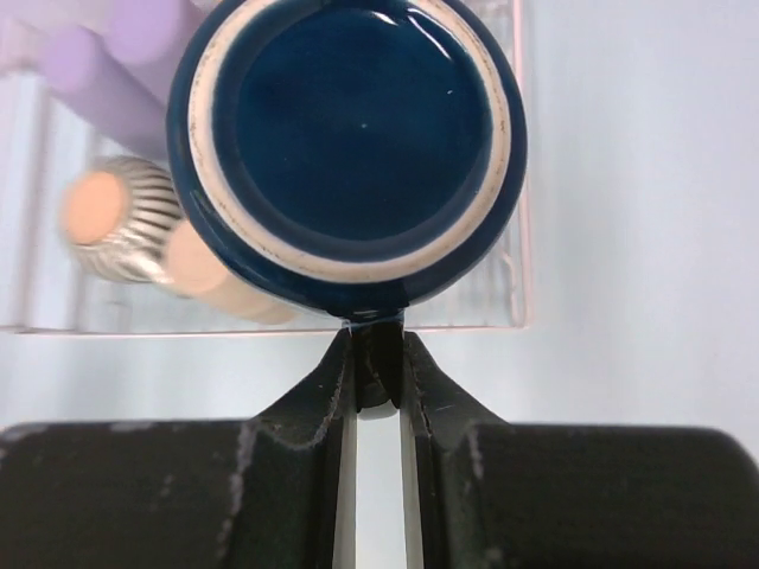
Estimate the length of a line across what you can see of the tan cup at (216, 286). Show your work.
Actual span: about 8.2 cm
Edge pixels: (166, 244), (257, 321)
Span in pixels = sqrt((257 - 166)^2 + (321 - 244)^2) = 119 px
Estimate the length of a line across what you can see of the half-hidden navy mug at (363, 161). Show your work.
Actual span: about 8.0 cm
Edge pixels: (170, 161), (524, 161)
Span in pixels = 524 - 170 = 354 px
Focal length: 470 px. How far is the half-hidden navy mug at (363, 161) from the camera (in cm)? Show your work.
Depth = focal length * actual span / span in pixels = 470 * 8.0 / 354 = 10.6 cm
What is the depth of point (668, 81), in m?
0.373
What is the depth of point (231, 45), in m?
0.101
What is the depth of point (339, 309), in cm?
10.7
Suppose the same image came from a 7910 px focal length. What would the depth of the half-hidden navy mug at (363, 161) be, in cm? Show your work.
Depth = focal length * actual span / span in pixels = 7910 * 8.0 / 354 = 178.8 cm
